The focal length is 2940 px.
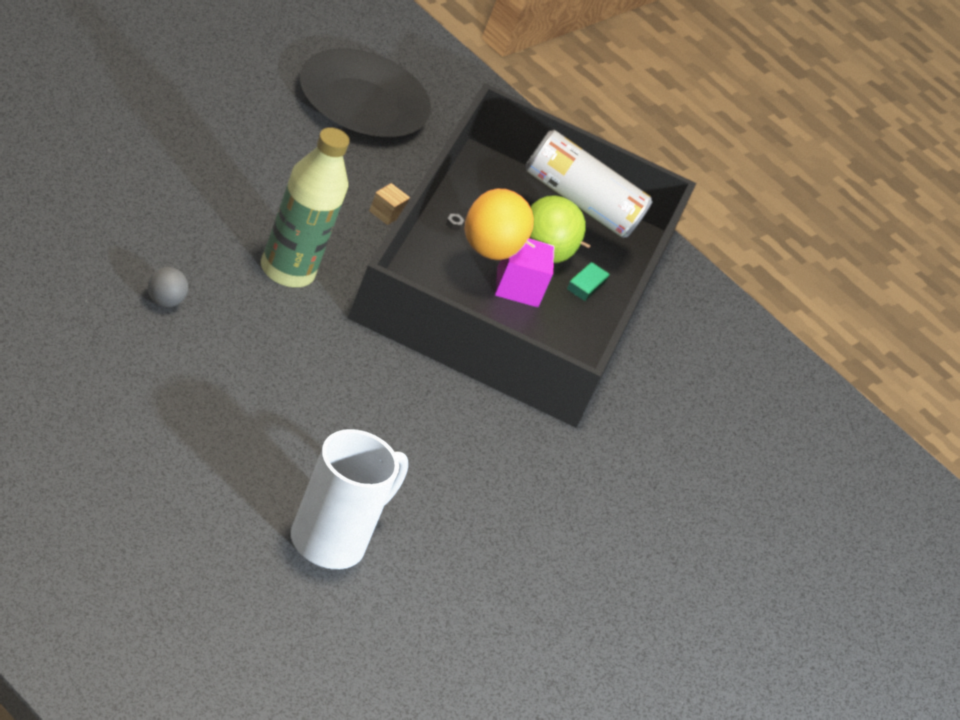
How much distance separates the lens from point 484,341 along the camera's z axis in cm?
297.7

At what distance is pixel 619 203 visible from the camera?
123.96 inches

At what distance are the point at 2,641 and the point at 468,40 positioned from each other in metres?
2.41

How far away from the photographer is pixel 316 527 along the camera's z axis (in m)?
2.72

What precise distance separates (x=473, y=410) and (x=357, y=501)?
1.021 ft

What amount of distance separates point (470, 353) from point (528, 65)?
1.88 meters

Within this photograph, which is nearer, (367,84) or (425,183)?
(425,183)

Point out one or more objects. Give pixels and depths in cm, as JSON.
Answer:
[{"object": "cube", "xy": [526, 273], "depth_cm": 309.2}, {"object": "can", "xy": [588, 184], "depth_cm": 314.7}]

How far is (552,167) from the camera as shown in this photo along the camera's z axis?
123.89 inches

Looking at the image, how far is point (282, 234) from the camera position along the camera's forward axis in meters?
2.99

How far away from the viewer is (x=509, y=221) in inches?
119.85

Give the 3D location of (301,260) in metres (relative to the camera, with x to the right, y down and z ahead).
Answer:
(-0.182, -0.101, 3.002)

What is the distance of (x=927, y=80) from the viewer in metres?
5.16

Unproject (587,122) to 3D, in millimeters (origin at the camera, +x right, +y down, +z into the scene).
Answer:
(173, -383, 4746)

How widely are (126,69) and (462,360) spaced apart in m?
0.53

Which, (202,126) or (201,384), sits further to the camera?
(202,126)

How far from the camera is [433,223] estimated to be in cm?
317.0
